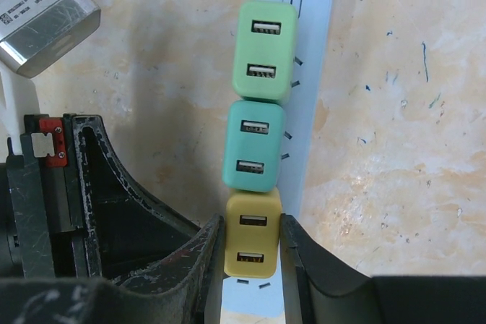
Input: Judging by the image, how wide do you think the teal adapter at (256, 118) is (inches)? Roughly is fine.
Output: Around 1 inch across.
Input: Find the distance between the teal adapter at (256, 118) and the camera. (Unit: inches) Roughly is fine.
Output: It's roughly 5 inches from the lens.
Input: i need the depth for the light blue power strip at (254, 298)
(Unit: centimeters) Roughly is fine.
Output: Somewhere near 20 centimeters.
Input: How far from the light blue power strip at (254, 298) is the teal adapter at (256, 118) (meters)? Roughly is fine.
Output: My estimate is 0.13 meters.
